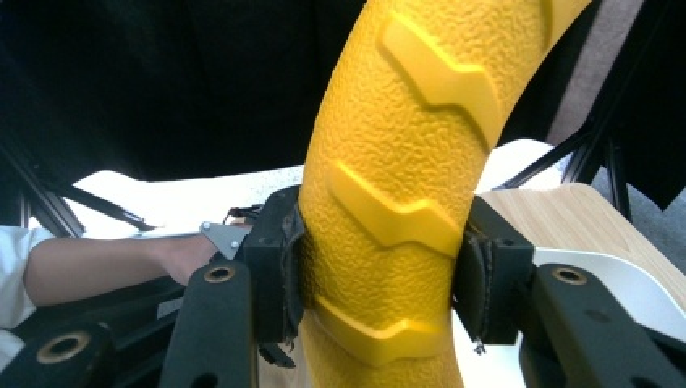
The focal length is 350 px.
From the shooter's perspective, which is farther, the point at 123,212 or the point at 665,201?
the point at 123,212

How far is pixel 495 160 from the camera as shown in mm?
1411

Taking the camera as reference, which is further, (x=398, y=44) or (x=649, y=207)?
(x=649, y=207)

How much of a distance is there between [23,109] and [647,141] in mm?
2042

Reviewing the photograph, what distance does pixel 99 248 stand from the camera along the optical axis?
427 millimetres

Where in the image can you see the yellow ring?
(397, 186)

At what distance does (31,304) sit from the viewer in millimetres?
446

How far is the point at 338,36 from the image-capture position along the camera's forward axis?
1094 mm

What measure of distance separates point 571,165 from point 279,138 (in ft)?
3.756

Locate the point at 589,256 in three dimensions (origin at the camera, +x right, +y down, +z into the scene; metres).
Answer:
(0.208, 0.053, 0.293)

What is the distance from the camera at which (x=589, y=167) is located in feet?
4.312

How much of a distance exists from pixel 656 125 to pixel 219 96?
1406 mm

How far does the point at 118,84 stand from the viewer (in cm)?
112.3

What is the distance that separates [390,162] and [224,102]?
48.66 inches

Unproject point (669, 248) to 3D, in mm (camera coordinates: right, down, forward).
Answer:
(1140, 191, 1220)

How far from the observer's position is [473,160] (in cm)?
7.2

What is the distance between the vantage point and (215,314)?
5.9 centimetres

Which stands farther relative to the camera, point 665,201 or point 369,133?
point 665,201
